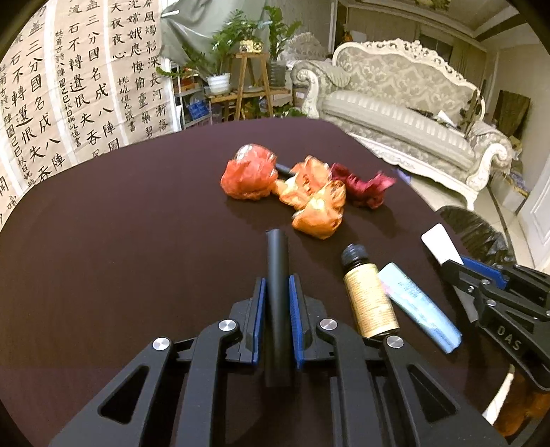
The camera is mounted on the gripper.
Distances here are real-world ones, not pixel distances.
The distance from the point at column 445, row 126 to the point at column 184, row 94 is 1901 mm.
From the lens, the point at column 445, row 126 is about 1144 mm away.
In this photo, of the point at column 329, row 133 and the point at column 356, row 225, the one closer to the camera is the point at column 356, row 225.
